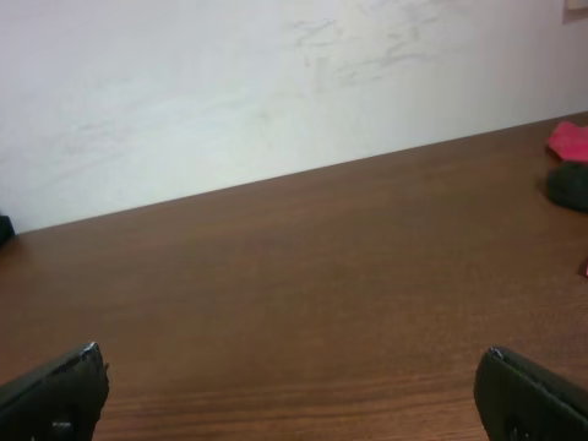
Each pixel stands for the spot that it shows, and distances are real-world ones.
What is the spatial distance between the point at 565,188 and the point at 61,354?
1.725ft

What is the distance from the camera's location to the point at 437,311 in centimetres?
32.0

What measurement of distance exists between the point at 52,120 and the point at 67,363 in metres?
0.635

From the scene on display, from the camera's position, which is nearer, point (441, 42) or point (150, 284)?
point (150, 284)

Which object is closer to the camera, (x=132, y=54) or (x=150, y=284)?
(x=150, y=284)

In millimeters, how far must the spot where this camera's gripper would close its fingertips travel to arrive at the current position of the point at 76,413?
47

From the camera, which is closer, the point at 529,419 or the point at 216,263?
the point at 529,419

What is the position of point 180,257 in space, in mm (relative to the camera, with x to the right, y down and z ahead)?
(-140, 46, 491)

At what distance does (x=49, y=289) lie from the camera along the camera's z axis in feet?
1.640

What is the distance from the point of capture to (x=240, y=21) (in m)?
0.524

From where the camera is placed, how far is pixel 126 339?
38.2 cm

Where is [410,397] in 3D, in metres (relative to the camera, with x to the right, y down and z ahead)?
(0.077, 0.117, 0.263)

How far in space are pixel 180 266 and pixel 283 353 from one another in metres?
0.205

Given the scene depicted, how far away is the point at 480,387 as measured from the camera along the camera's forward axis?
3.72 inches

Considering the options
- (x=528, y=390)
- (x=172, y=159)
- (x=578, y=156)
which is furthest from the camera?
(x=172, y=159)

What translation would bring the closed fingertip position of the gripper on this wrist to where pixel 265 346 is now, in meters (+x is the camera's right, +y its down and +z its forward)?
(-0.023, 0.070, 0.238)

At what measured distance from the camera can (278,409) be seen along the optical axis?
0.914 feet

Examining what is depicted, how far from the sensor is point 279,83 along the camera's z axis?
0.564m

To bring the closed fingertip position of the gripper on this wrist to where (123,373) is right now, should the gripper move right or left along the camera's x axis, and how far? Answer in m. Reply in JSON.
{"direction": "left", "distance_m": 0.149}

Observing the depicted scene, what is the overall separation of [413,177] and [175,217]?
1.139 feet

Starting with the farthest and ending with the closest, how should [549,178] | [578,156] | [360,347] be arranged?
[578,156] → [549,178] → [360,347]

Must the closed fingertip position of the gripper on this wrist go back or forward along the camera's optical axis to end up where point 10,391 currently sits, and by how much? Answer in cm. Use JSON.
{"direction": "back", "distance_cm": 2.8}

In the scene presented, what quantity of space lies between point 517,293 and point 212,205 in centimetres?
42.2

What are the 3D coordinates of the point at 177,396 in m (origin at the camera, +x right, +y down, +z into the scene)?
(-0.092, 0.138, 0.310)

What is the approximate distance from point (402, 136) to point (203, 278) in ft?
1.187

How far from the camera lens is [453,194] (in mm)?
465

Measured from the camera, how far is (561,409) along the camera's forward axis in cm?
6.7
